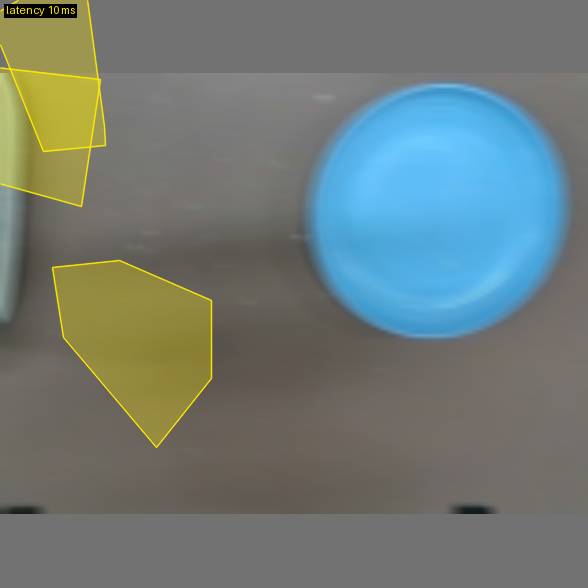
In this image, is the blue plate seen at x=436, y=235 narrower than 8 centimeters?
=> no
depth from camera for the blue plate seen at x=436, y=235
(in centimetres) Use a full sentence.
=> The distance between the lens and the blue plate seen at x=436, y=235 is 56.0 centimeters.
